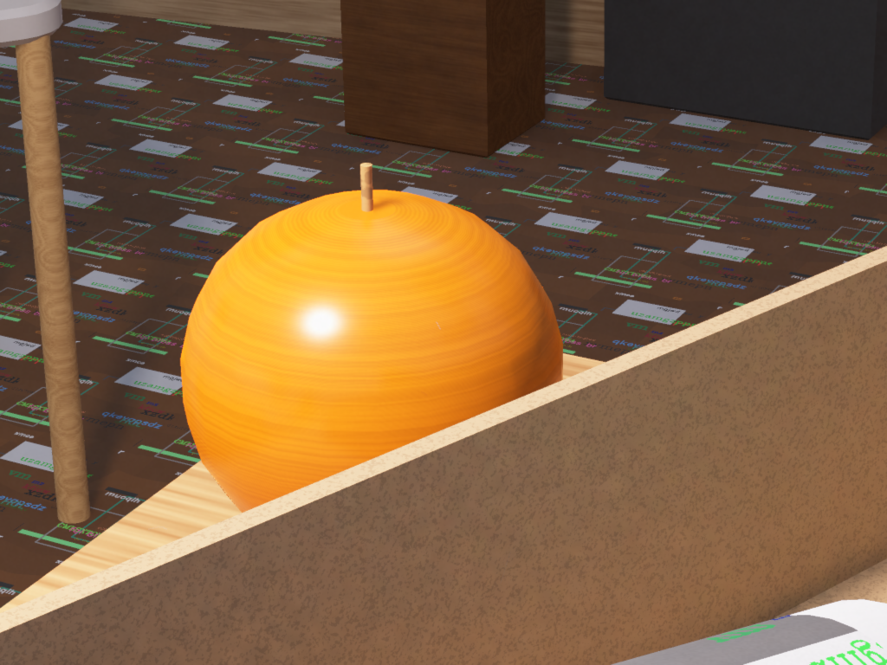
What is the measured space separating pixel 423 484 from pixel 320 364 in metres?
0.08

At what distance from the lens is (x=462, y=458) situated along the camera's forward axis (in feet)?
1.54

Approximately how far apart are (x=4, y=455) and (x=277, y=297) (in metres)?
1.86

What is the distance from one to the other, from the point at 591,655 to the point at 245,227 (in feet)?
7.75

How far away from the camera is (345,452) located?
1.775 ft

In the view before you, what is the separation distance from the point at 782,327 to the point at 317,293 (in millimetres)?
96

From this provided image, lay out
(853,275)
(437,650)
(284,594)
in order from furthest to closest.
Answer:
(853,275) > (437,650) > (284,594)

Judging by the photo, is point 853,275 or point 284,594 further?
point 853,275

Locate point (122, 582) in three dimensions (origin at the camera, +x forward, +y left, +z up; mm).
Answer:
(425, 52, -40)

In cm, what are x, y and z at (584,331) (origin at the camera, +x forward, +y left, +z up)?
(259.0, -13.9, 0.1)

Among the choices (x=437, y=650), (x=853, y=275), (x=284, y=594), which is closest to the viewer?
(x=284, y=594)

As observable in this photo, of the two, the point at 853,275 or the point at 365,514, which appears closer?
the point at 365,514

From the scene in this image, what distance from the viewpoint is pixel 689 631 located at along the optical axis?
53.2cm

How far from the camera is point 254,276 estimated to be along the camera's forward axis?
0.55 metres

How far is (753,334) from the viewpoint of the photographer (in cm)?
51.6

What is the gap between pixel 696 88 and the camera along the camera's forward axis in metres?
3.15

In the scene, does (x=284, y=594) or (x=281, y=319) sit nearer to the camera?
(x=284, y=594)

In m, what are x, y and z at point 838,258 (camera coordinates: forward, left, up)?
(2.745, -0.413, 0.077)

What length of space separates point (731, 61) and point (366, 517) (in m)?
2.70

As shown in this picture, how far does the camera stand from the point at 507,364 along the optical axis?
0.55 metres

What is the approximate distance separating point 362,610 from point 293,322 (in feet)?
0.31

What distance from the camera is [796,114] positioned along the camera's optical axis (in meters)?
3.09

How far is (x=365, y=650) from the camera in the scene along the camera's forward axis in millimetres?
469
